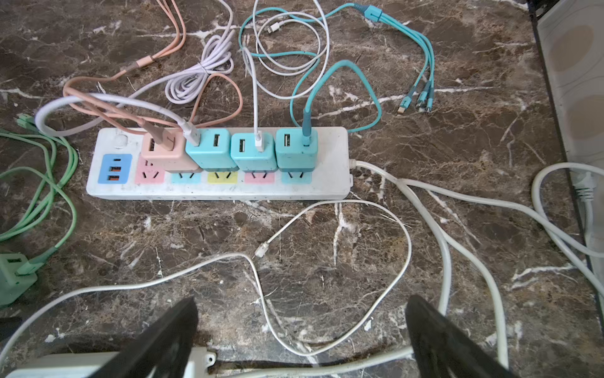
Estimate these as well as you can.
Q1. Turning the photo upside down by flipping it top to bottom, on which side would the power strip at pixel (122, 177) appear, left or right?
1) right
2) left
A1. 2

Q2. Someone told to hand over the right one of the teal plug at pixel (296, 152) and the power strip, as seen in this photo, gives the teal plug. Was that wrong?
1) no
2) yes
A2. 1

